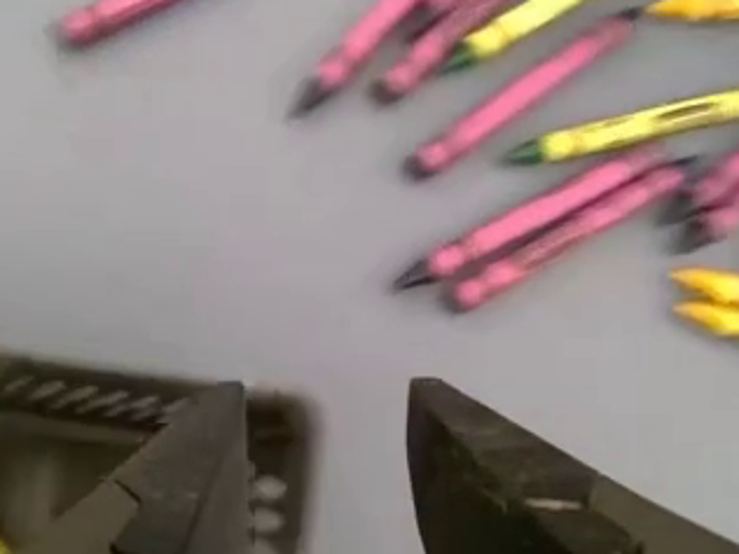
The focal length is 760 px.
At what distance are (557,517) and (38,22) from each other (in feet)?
0.640

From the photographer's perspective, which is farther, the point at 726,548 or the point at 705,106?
the point at 705,106

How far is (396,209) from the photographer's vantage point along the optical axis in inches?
8.88

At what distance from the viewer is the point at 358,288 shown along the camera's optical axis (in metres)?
0.220

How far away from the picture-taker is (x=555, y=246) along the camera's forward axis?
231 mm

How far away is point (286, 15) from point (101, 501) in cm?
18.4

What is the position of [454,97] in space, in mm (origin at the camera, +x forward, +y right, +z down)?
(235, 24, -53)

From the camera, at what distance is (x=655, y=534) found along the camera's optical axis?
0.070 metres

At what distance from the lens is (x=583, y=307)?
9.36 inches

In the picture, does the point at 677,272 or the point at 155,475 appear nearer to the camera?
the point at 155,475

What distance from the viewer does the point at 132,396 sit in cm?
15.9

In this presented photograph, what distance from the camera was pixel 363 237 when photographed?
0.728 feet

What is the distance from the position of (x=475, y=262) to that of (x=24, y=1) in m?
0.148

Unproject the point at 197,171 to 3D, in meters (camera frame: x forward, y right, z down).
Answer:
(0.211, -0.048, -0.030)

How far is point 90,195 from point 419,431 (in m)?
0.137

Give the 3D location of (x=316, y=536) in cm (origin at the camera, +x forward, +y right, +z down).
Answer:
(20.7, -1.5, 7.1)

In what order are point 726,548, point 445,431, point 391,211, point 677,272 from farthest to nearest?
point 677,272, point 391,211, point 445,431, point 726,548

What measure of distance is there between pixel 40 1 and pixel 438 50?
0.114 m

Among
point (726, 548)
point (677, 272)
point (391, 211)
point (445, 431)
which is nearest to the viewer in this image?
point (726, 548)

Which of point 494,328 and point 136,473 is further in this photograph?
point 494,328

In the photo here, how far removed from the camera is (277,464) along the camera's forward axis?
0.163 metres

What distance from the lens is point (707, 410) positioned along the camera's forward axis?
24.4 cm

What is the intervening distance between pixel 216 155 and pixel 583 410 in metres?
0.129
